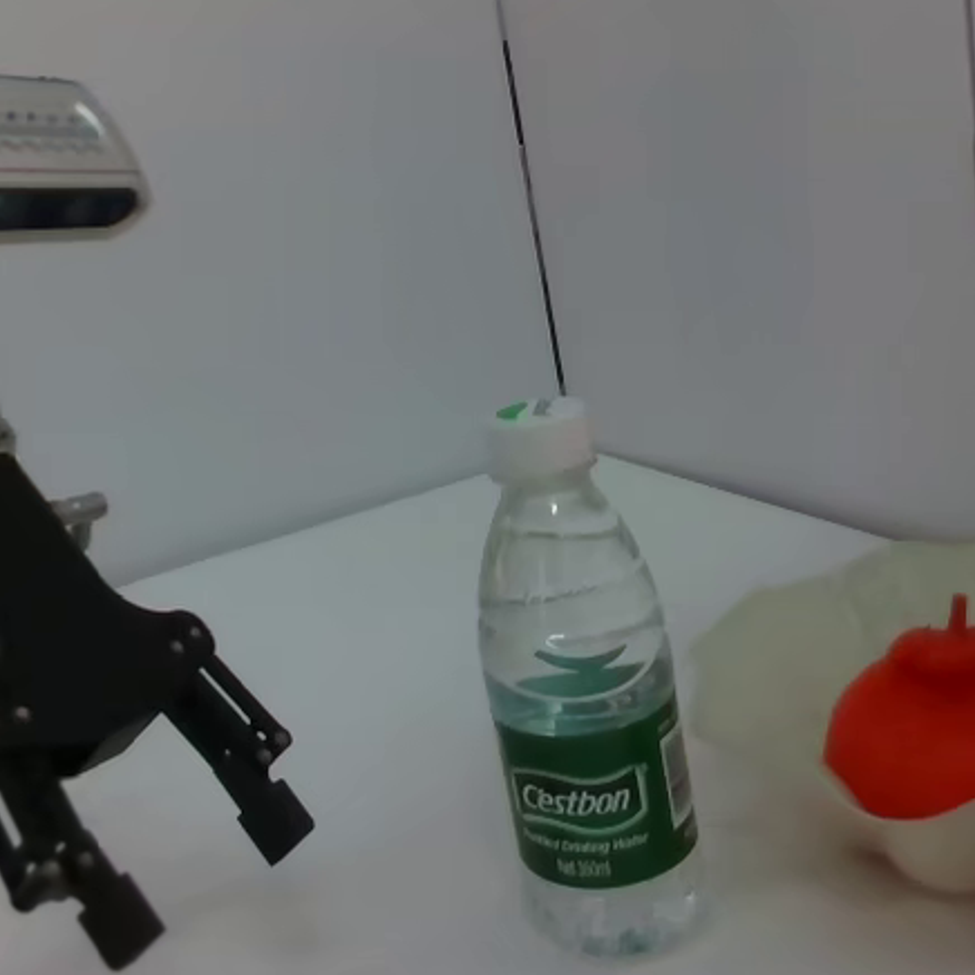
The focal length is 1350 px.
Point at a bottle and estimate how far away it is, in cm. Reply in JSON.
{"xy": [587, 725], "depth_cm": 41.7}
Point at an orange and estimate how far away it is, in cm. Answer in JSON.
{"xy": [944, 734], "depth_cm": 43.7}
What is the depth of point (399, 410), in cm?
99.9
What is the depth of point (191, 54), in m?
0.888
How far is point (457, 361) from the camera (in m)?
1.011
